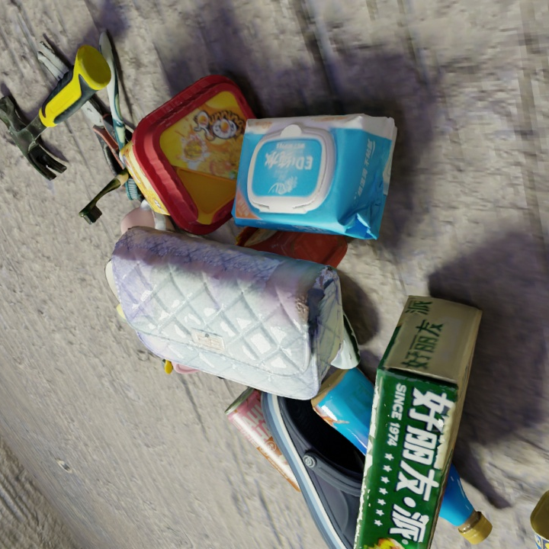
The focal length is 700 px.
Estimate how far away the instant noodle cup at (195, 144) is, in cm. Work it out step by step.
Edge pixels: (138, 190), (253, 112)
Physical size parallel to the image plane: about 12.8 cm
Size in the image = sqrt((253 - 138)^2 + (190 - 112)^2) = 139 px
Distance = focal length * physical size / size in the image = 700 * 12.8 / 139 = 64.5 cm
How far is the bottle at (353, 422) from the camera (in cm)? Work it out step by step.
Edge pixels: (326, 379), (485, 538)
Physical size parallel to the image plane: about 23.6 cm
Size in the image = sqrt((485 - 326)^2 + (538 - 379)^2) = 225 px
Distance = focal length * physical size / size in the image = 700 * 23.6 / 225 = 73.4 cm
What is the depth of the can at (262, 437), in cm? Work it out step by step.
Edge pixels: (225, 410), (300, 489)
Physical size parallel to the image plane: about 14.6 cm
Size in the image = sqrt((300 - 225)^2 + (489 - 410)^2) = 109 px
Distance = focal length * physical size / size in the image = 700 * 14.6 / 109 = 93.8 cm
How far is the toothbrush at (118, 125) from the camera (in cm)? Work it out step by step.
Edge pixels: (102, 32), (134, 199)
Physical size parallel to the image plane: about 18.3 cm
Size in the image = sqrt((134 - 102)^2 + (199 - 32)^2) = 170 px
Distance = focal length * physical size / size in the image = 700 * 18.3 / 170 = 75.4 cm
